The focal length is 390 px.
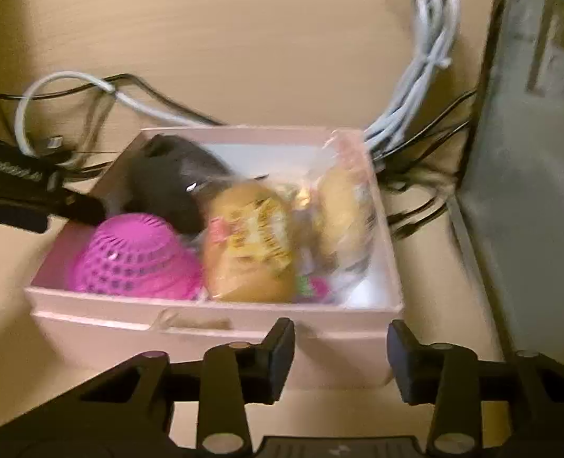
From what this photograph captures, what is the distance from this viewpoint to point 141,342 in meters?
0.183

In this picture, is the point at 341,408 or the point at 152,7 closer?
the point at 341,408

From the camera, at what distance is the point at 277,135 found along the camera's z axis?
0.316 m

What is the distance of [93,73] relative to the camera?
14.97 inches

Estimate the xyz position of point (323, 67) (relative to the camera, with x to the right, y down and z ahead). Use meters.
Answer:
(0.036, -0.150, 0.346)

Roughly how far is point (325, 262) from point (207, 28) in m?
0.254

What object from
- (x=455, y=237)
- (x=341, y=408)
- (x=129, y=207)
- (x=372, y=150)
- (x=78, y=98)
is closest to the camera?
(x=341, y=408)

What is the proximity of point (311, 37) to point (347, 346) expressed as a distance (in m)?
0.274

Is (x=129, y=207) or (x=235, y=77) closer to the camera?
(x=129, y=207)

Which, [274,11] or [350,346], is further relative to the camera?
[274,11]

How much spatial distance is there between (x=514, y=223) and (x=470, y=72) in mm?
188

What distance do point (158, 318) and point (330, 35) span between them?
282mm

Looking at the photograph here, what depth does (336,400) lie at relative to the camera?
0.663 ft

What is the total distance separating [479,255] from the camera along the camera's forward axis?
9.73 inches

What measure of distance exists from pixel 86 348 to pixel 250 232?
0.115 metres

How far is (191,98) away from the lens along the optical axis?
15.15 inches

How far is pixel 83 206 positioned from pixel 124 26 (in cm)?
23.4

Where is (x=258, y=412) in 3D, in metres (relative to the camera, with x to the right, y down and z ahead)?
(-0.015, 0.099, 0.198)

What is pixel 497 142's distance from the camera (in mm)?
237

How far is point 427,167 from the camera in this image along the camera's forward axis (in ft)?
1.192

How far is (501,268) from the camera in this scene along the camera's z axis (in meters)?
0.213

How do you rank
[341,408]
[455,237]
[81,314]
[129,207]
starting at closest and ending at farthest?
[81,314]
[341,408]
[129,207]
[455,237]

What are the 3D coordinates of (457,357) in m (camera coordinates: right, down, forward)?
(0.040, 0.030, 0.082)
